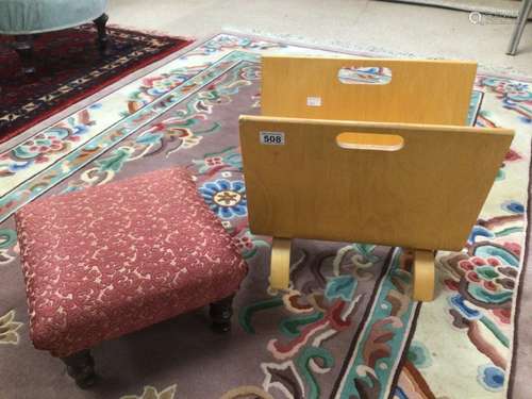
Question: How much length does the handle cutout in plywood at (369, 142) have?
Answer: Approximately 11.3 cm

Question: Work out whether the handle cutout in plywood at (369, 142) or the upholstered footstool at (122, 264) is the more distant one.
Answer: The handle cutout in plywood

